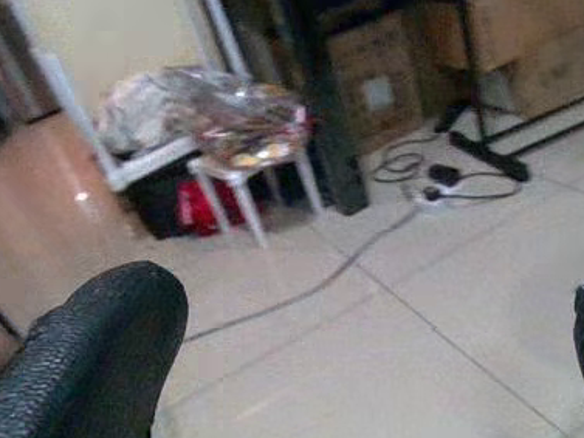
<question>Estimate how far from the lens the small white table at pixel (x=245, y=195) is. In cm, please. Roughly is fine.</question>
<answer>I'd say 165 centimeters.</answer>
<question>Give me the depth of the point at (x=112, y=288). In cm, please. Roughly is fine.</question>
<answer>The camera is 9 centimeters from the point at (x=112, y=288).</answer>
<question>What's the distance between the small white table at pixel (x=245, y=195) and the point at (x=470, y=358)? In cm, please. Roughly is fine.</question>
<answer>roughly 74 centimeters</answer>
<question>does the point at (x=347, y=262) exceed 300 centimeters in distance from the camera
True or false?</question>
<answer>false</answer>
